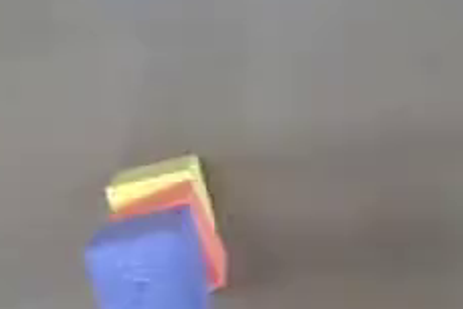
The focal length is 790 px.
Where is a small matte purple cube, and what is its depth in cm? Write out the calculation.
Location: (144, 259)
Edges: (95, 288), (206, 264)
Apparent span = sqrt((206 - 95)**2 + (288 - 264)**2) = 114 px
Real span ~ 6.3 cm
Depth = focal length * real span / apparent span = 790 * 6.3 / 114 = 43.7 cm
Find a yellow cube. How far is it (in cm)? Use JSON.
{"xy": [136, 182], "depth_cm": 55.1}
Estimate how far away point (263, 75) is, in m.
0.591
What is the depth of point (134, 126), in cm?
60.1
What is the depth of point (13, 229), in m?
0.618
